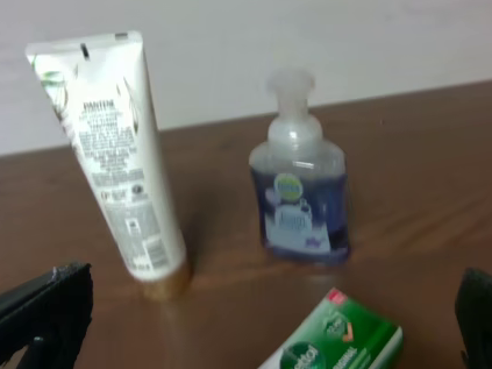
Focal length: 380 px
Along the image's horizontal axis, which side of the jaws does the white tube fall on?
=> Left
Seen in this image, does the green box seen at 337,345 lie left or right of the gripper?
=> Right
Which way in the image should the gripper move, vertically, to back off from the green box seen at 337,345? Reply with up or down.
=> Up
